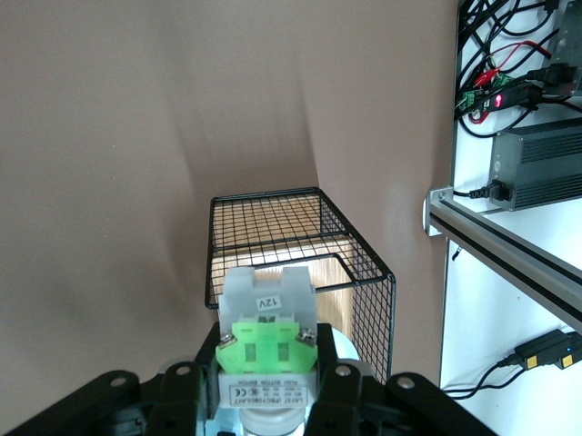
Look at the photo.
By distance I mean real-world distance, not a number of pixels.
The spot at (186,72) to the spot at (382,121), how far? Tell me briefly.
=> Just about 10.7 in.
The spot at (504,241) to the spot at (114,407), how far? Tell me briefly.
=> Just about 17.6 in.
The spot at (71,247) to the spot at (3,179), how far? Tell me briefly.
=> Just about 4.5 in.
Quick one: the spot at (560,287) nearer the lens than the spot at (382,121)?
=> Yes.
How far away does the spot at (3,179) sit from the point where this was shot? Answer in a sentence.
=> The depth is 17.2 in.
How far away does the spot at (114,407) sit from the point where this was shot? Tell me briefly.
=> 4.0 in.
